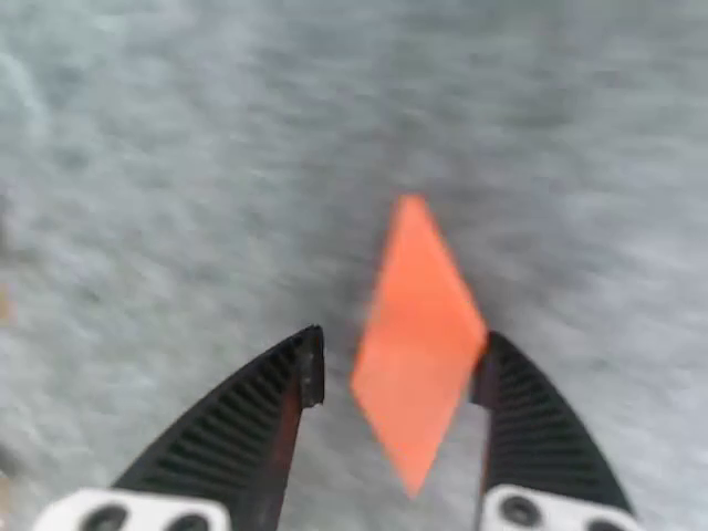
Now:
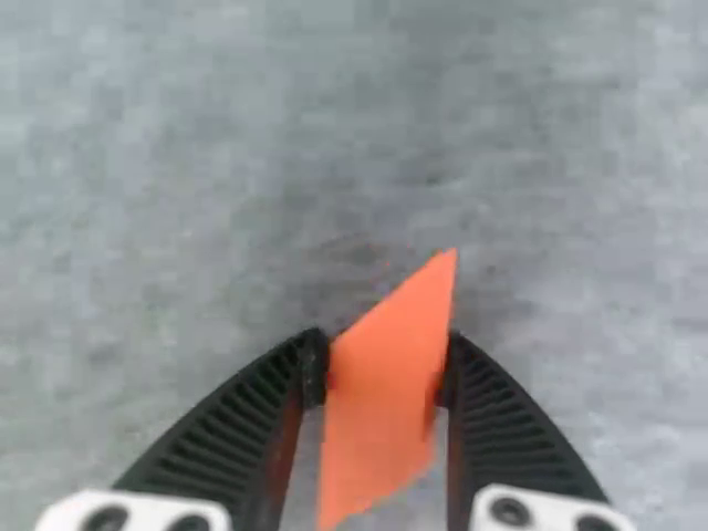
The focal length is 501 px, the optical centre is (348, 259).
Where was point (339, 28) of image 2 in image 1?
out of view
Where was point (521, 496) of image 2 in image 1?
on the gripper
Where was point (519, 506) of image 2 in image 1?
on the gripper
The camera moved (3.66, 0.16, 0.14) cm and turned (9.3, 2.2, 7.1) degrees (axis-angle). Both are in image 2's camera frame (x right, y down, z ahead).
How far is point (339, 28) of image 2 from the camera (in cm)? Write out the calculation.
Match in image 1: out of view, so can't triangulate
Estimated depth ≈ 10.8 cm
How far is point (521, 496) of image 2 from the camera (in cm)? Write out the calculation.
Match in image 1: it moves with the camera, so can't triangulate
Estimated depth ≈ 7.4 cm
